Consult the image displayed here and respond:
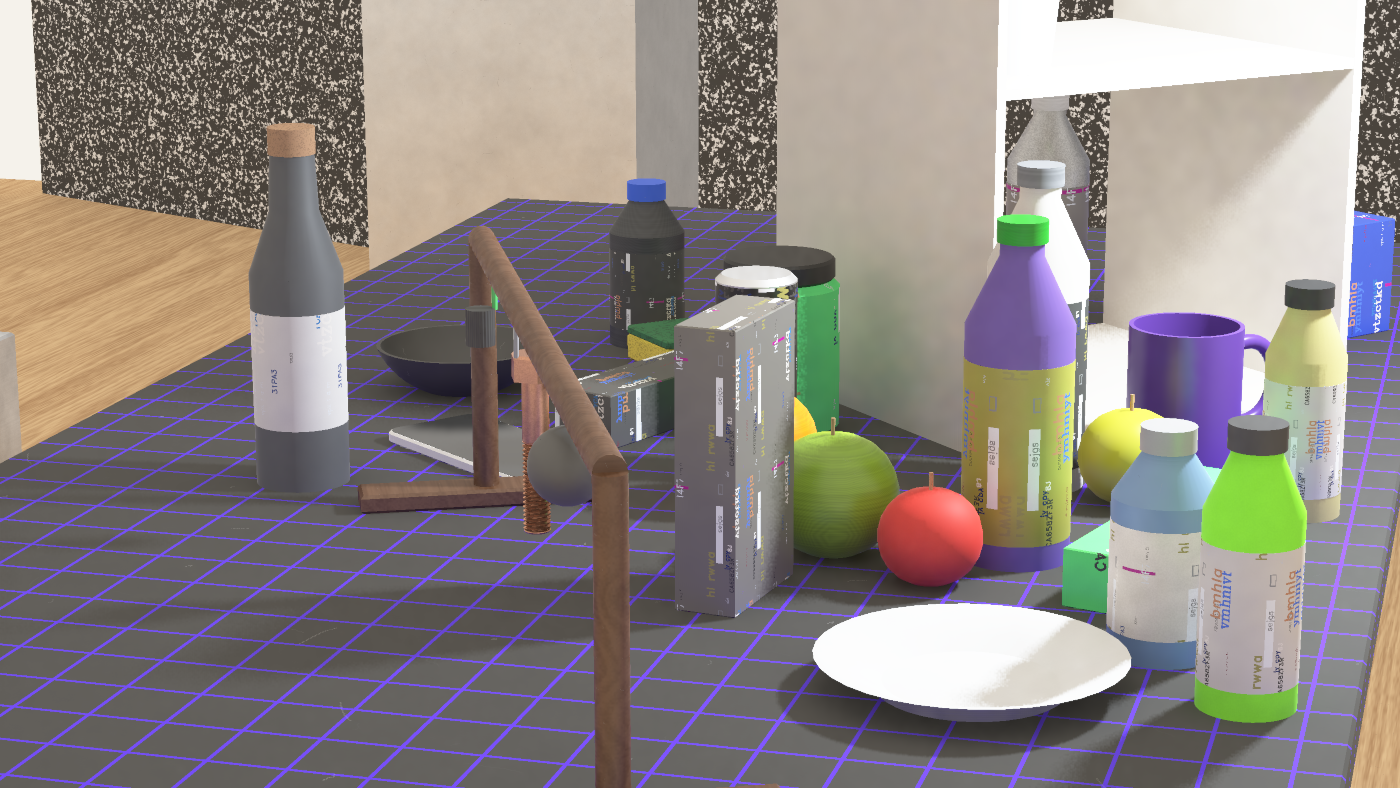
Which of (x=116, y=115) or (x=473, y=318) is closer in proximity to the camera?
(x=473, y=318)

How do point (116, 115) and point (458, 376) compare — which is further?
point (116, 115)

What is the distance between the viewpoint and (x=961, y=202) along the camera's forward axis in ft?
6.258

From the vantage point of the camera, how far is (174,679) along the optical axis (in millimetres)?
1516

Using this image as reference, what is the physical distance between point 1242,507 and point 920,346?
0.562 m

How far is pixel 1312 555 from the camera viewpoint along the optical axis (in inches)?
67.73

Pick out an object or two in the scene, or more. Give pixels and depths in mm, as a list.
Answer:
- cap (480, 326): 1724 mm

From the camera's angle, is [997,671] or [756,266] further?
[756,266]

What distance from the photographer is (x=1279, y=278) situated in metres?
2.100

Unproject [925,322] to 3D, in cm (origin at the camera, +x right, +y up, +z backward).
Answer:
(15.2, 4.8, -196.2)

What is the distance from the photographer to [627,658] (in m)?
1.295

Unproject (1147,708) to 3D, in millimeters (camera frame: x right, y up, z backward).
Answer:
(227, -159, -1471)

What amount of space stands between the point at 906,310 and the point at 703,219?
2.584ft

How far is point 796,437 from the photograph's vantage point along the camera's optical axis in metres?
1.789

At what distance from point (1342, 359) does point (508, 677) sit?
1.892 feet

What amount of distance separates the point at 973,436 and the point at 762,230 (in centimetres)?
103.0

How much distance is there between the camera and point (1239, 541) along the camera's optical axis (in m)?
1.430

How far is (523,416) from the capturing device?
1640mm
